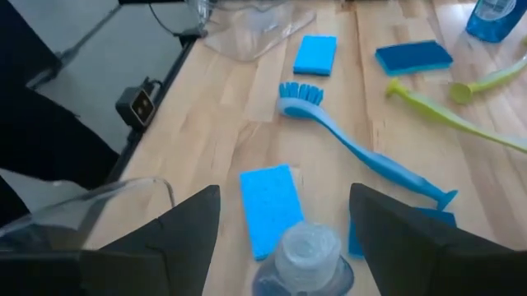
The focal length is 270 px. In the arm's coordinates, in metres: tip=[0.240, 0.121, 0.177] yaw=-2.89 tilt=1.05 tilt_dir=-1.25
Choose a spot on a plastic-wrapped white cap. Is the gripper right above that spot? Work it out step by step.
Plastic-wrapped white cap: at (308, 251)
Spot straight below the gripper: (289, 224)
Gap right in the image ≈ 0.008 m
Gap up in the image ≈ -0.013 m
Image right, in the arm's axes = (cos(yaw), sin(yaw)) = (cos(-2.89), sin(-2.89)) = (-0.969, -0.249)
Image up, in the arm's axes = (-sin(yaw), cos(yaw)) = (0.249, -0.969)
Move = gap right · image right + gap up · image up = 0.008 · (-0.969, -0.249) + (-0.013) · (0.249, -0.969) = (-0.011, 0.011) m
Goal = tip + move = (0.240, 0.121) + (-0.011, 0.011) = (0.229, 0.132) m
Distance to move = √((-0.011)² + 0.011²) = 0.016 m
Lined up (within 0.02 m)? 0.016 < 0.02, so yes
